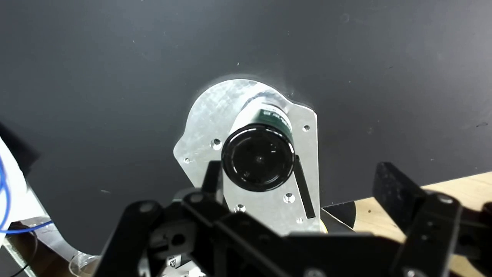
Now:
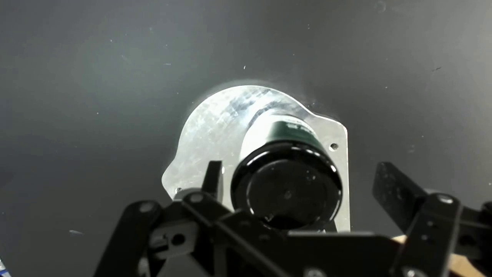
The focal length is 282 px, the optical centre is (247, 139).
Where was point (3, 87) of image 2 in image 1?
[48, 77]
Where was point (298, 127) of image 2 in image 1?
[271, 113]
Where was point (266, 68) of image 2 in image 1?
[255, 65]
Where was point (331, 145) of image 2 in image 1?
[304, 127]
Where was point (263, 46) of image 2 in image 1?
[252, 47]
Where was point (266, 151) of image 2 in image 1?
[244, 131]
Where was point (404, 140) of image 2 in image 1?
[364, 123]
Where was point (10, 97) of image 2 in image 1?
[54, 85]
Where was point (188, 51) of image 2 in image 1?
[194, 51]
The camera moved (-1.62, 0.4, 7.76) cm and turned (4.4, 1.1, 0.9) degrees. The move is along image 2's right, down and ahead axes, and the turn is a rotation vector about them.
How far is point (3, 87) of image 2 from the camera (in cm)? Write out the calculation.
Match in image 1: (48, 77)
Lens distortion: small
With the camera's turn undone = (48, 77) rotated by (-4.4, -1.1, -0.9) degrees = (42, 102)
Disparity in x = 42 - 3 = 39 px
Pixels from centre = 42 - 247 = -205 px
Depth = (focal length * move right - pixels from centre * move ahead) / disparity = (282 * (-1.62) - (-205) * 7.76) / 39 = (-456.84 - (-1590.8)) / 39 = 1133.96 / 39 = 29.1 cm
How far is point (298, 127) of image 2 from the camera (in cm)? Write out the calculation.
Match in image 1: (271, 113)
Lens distortion: small
With the camera's turn undone = (271, 113) rotated by (-4.4, -1.1, -0.9) degrees = (265, 134)
Disparity in x = 265 - 298 = -33 px
Pixels from centre = 265 - 247 = 18 px
Depth = (focal length * move right - pixels from centre * move ahead) / disparity = (282 * (-1.62) - 18 * 7.76) / (-33) = (-456.84 - 139.68) / (-33) = -596.52 / (-33) = 18.1 cm
